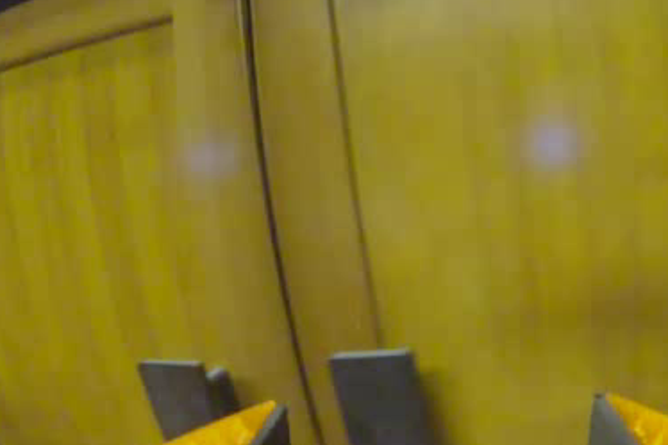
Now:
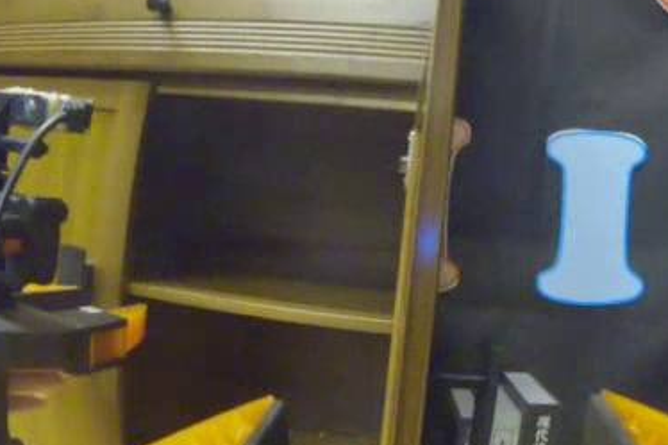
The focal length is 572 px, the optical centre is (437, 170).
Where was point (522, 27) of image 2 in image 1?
out of view
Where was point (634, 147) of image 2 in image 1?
out of view
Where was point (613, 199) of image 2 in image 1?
out of view
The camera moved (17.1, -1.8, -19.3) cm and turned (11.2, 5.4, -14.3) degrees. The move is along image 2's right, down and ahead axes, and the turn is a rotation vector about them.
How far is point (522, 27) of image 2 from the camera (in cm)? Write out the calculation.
Same point in image 1: out of view, so can't triangulate
Depth by eye ~ 90.4 cm
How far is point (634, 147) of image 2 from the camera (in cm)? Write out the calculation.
Same point in image 1: out of view, so can't triangulate
Depth by eye ~ 85.5 cm
